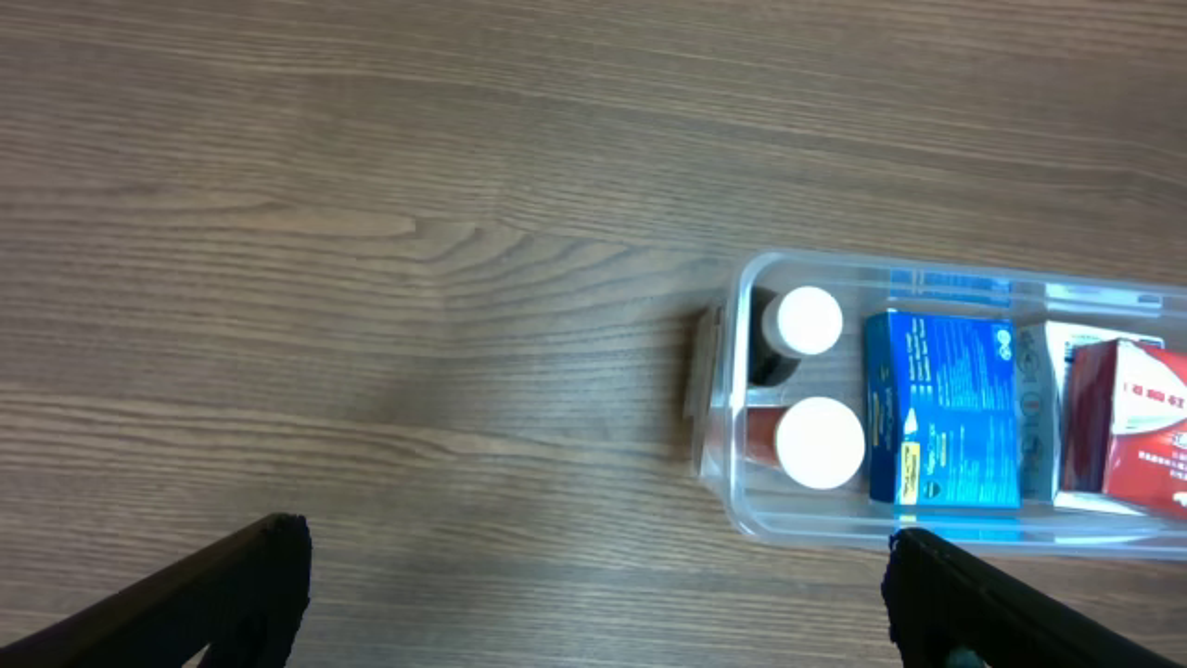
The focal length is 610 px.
Q: In the sentence 'the blue box at 941,401 is ___ than the white cap at 818,433', which word makes the sentence true, bigger or smaller?
A) bigger
B) smaller
A: A
Q: Stitching this image onto the right end of a panorama, would the blue box at 941,401 sit nearer the stitch line than the far edge?
A) no
B) yes
A: A
Q: Would someone be mistaken to describe the white cap at 818,433 as smaller than the blue box at 941,401?
A) no
B) yes
A: A
